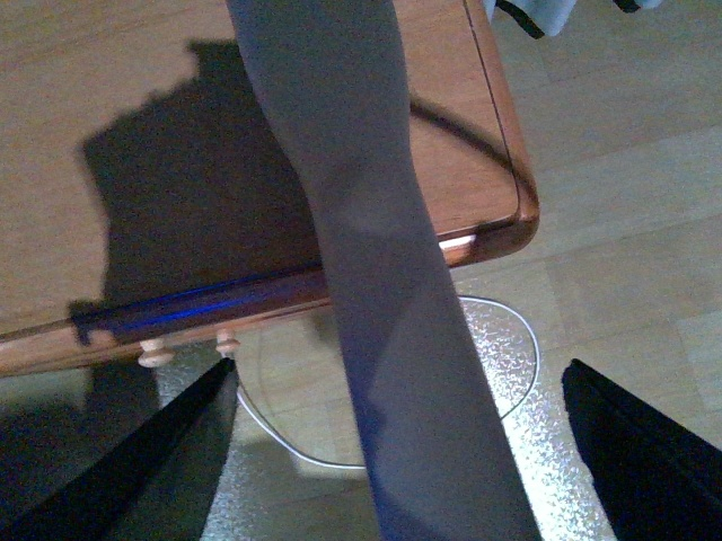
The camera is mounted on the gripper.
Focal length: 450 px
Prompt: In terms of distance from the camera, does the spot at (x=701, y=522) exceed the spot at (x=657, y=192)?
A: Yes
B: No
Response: B

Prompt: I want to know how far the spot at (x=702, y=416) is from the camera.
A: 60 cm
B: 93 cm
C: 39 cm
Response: A

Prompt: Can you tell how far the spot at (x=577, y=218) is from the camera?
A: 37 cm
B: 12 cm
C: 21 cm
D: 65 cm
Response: D

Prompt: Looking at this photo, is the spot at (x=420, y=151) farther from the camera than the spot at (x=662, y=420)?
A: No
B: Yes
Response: B

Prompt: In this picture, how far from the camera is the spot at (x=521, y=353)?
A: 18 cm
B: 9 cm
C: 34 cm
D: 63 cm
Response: D

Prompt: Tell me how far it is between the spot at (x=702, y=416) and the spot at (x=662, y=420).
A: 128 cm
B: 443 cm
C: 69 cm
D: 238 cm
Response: C

